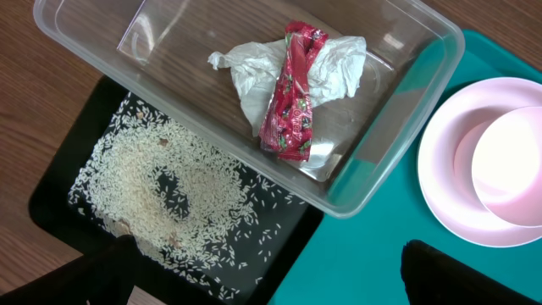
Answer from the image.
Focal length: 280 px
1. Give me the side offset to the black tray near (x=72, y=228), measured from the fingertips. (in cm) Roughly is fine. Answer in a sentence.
Compared with the fingertips, the black tray near (x=72, y=228) sits off to the side by 23 centimetres to the left.
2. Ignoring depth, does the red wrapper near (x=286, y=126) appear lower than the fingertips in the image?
No.
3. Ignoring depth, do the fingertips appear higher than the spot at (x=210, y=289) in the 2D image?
Yes.
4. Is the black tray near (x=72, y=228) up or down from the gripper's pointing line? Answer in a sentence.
In the gripper's frame, the vertical direction toward the black tray near (x=72, y=228) is down.
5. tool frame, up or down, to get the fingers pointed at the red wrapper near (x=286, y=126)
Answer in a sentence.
In the end effector's frame, pointing straight at the red wrapper near (x=286, y=126) requires the gripper to move down.
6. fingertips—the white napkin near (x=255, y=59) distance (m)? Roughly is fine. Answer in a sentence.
The white napkin near (x=255, y=59) sits 0.21 metres from the gripper's fingertips.
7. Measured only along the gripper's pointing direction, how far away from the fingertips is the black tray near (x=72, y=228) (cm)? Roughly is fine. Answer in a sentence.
The axial distance from the jaws to the black tray near (x=72, y=228) is 17 centimetres.
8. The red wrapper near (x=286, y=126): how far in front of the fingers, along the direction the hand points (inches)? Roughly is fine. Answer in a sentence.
The approach-axis offset between the TCP and the red wrapper near (x=286, y=126) is 7 inches.
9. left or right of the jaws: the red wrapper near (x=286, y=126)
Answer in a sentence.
Compared with the jaws, the red wrapper near (x=286, y=126) is off to the right.
